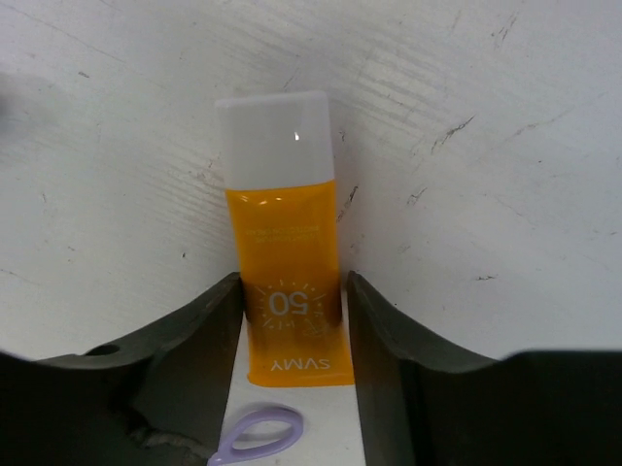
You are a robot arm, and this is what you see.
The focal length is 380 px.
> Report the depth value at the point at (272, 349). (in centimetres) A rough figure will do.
The point at (272, 349) sits about 14 centimetres away.
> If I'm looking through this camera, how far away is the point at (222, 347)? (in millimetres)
It's roughly 110 millimetres from the lens.
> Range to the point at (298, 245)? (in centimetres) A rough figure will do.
Its depth is about 12 centimetres.
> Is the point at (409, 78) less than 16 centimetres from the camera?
yes
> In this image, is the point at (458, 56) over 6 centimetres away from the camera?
yes
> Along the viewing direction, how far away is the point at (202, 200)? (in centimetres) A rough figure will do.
14 centimetres.
